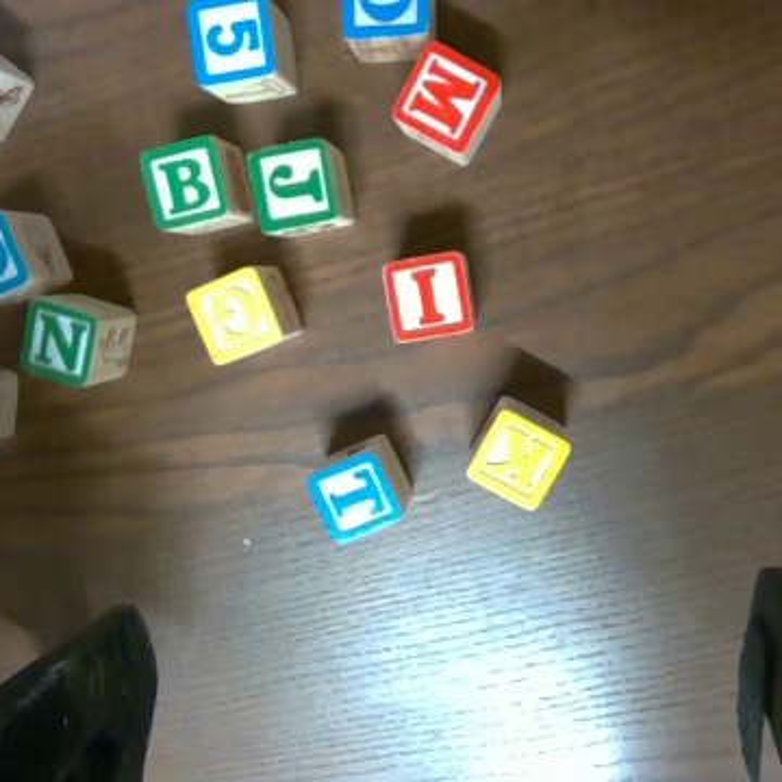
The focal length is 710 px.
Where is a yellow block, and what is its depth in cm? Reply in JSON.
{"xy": [524, 452], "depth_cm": 26.7}
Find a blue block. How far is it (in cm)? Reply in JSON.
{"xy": [350, 487], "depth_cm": 27.6}
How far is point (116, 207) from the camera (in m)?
0.299
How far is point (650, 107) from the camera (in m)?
0.271
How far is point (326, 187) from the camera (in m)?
0.259
